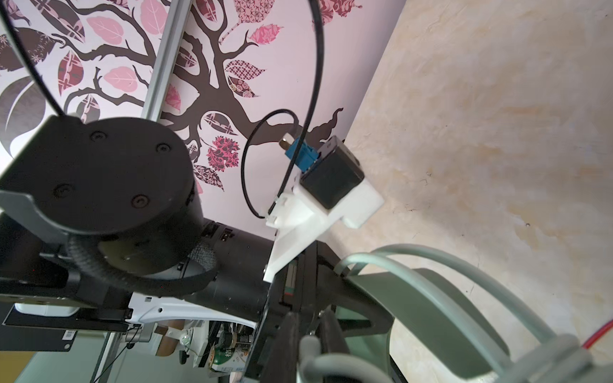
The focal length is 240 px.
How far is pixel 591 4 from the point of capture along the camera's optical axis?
0.25 metres

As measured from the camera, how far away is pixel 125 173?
0.353 feet

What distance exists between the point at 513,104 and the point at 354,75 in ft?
1.41

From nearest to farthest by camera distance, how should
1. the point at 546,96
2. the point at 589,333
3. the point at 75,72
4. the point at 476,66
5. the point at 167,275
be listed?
the point at 167,275 < the point at 589,333 < the point at 546,96 < the point at 476,66 < the point at 75,72

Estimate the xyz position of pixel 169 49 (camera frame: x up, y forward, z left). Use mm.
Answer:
(271, 485, 279)

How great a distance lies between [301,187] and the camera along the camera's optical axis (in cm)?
14.1

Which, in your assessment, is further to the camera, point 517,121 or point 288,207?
point 517,121

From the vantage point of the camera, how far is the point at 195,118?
0.57 metres

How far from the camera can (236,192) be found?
656 mm

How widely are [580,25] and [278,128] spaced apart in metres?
0.53

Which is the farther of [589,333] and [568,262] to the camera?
[568,262]

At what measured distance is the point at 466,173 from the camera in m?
0.32

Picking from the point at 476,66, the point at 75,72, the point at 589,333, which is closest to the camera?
the point at 589,333

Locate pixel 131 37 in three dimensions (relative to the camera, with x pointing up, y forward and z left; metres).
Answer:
(0.293, 0.484, 0.354)

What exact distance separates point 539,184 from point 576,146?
1.71 inches

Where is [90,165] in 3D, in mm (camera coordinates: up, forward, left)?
(11, 107, 96)

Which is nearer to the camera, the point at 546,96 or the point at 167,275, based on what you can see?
the point at 167,275

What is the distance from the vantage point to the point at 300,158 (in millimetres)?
147

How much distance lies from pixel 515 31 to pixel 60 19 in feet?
2.49

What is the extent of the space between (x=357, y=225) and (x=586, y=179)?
0.796 feet

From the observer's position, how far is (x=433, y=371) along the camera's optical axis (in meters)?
0.29

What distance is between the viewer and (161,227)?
109 mm

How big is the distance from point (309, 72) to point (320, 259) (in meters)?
0.55
